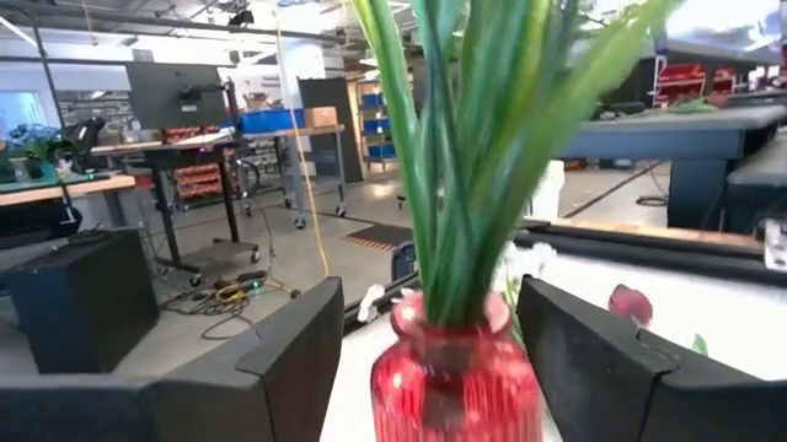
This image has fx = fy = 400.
Getting the fingertips onto the red vase requires moving 0.4 centimetres right, 1.5 centimetres down and 1.8 centimetres back.
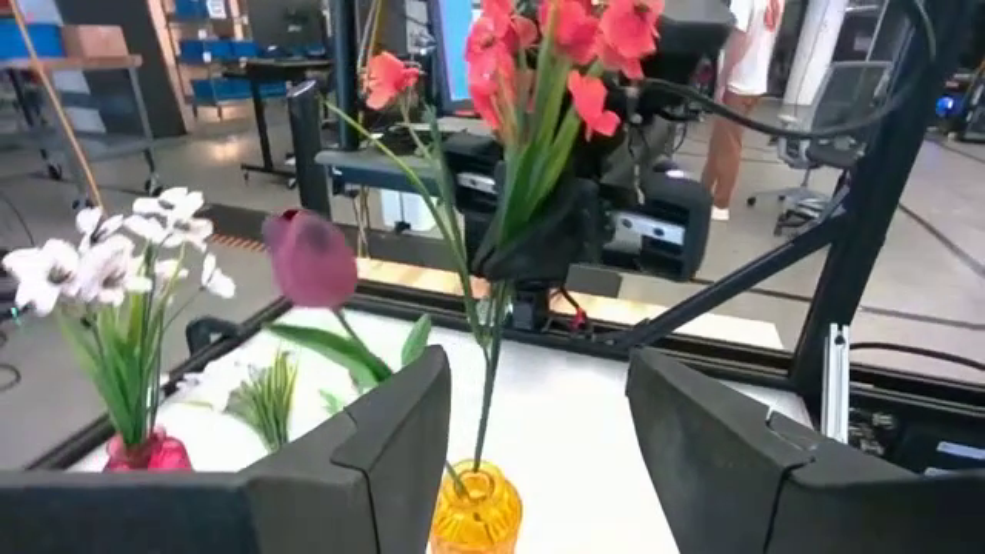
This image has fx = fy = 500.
Getting the fingertips onto the red vase requires moving 24.5 centimetres left, 17.5 centimetres down and 18.3 centimetres forward.
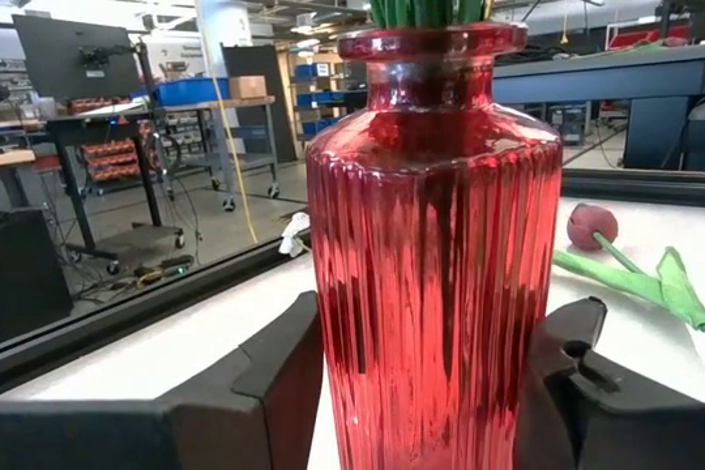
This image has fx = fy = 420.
Getting the fingertips onto the red vase requires moving 0.2 centimetres right, 4.3 centimetres up and 2.9 centimetres back.
